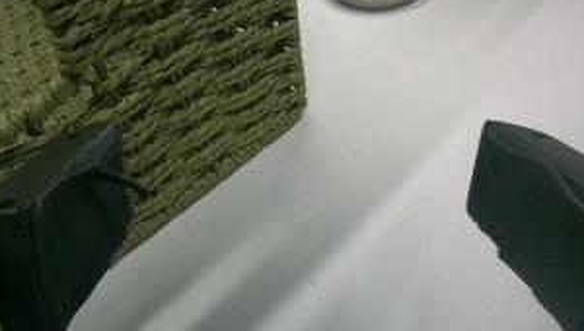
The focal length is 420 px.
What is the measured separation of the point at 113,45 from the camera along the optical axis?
0.393ft

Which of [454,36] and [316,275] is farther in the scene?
[454,36]

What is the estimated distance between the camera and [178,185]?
16.4 centimetres

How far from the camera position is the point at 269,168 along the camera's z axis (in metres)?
0.18

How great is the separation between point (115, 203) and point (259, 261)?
0.249 feet

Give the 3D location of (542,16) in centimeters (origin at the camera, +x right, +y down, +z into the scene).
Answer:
(14.0, -8.4, 24.2)

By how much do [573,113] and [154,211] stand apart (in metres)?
0.18

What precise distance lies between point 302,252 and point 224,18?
0.288 feet

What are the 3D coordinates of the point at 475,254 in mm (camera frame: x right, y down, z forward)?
(64, 31, 151)

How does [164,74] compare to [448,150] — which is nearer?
[164,74]

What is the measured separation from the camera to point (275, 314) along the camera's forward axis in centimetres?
14.2

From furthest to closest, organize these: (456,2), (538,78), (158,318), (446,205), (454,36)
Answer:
(456,2)
(454,36)
(538,78)
(446,205)
(158,318)

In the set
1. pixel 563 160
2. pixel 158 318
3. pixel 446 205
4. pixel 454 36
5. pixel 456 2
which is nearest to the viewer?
pixel 563 160

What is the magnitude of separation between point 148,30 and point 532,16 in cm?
21.8

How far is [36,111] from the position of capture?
0.373 ft

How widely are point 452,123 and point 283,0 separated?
0.308 ft

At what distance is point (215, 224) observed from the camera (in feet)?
0.55

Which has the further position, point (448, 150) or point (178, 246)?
point (448, 150)

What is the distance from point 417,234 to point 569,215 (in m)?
0.09

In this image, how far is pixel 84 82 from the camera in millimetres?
120

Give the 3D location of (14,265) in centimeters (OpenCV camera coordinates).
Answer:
(-4.4, 1.6, 6.5)

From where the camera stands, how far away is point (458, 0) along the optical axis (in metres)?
0.26

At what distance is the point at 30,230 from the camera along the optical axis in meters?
0.07
